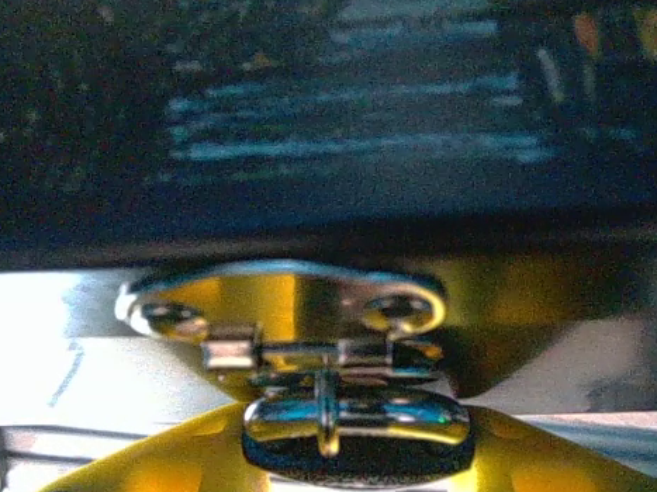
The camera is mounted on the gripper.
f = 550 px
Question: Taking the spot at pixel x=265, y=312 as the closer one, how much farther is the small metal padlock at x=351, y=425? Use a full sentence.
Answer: From the camera, the small metal padlock at x=351, y=425 is more distant than the spot at pixel x=265, y=312 by 2.1 centimeters.

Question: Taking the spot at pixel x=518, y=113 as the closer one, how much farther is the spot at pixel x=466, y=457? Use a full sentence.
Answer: From the camera, the spot at pixel x=466, y=457 is more distant than the spot at pixel x=518, y=113 by 2.7 centimeters.

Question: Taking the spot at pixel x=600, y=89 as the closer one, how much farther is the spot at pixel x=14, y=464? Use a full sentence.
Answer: From the camera, the spot at pixel x=14, y=464 is more distant than the spot at pixel x=600, y=89 by 32.7 centimeters.

